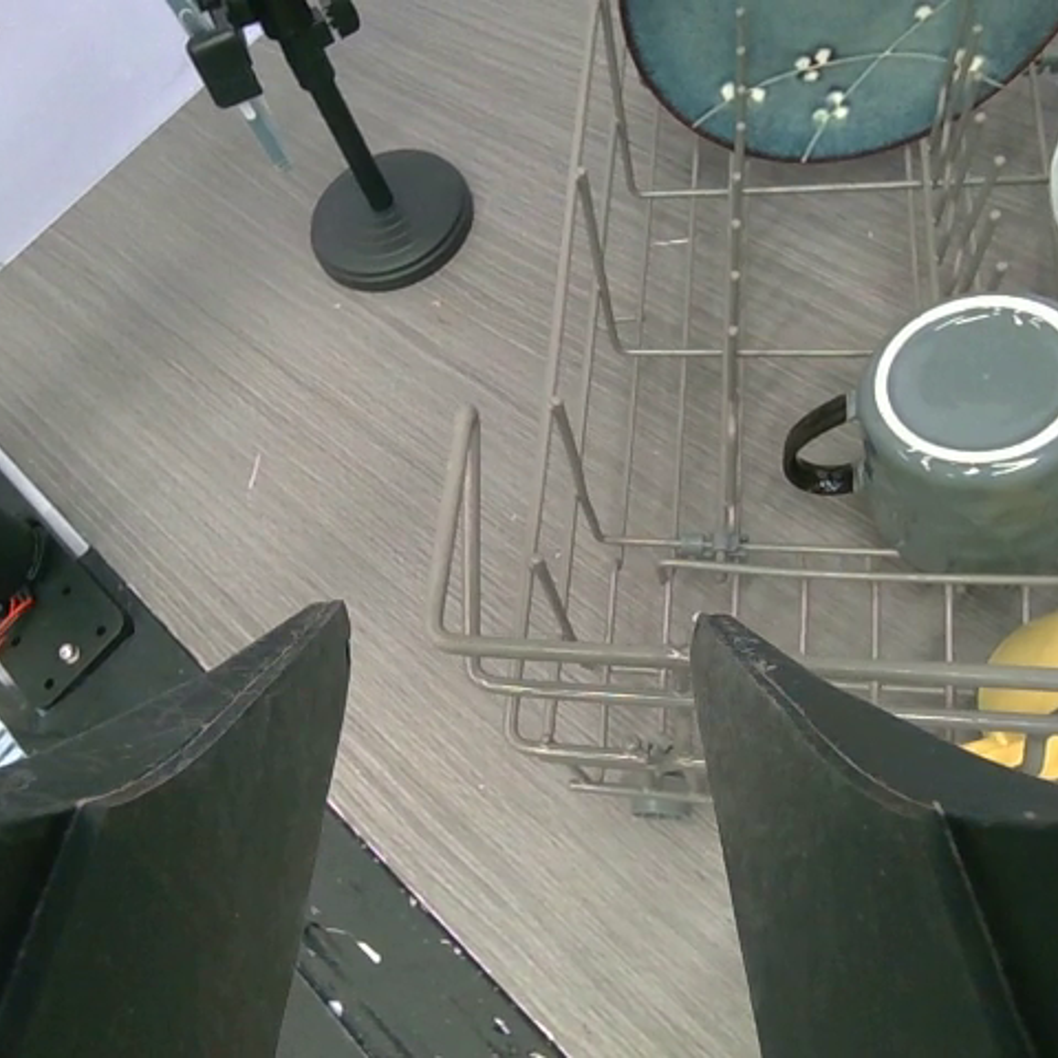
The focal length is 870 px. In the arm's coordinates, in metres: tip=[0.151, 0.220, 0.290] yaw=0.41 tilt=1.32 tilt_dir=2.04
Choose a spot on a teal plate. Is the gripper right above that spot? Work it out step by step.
Teal plate: at (845, 78)
Spot straight below the gripper: (663, 822)
Gap right in the image: about 0.123 m
Gap up in the image: about 0.362 m
Image right, in the arm's axes = (cos(yaw), sin(yaw)) = (cos(0.41), sin(0.41)) = (0.917, 0.399)
Image up, in the arm's axes = (-sin(yaw), cos(yaw)) = (-0.399, 0.917)
Move = gap right * image right + gap up * image up = 0.123 * (0.917, 0.399) + 0.362 * (-0.399, 0.917) = (-0.032, 0.381) m
New position = tip + move = (0.151, 0.220) + (-0.032, 0.381) = (0.119, 0.601) m
Distance to move = sqrt((-0.032)^2 + 0.381^2) = 0.382 m
Lined up (within 0.02 m)? 0.382 >= 0.02, so no
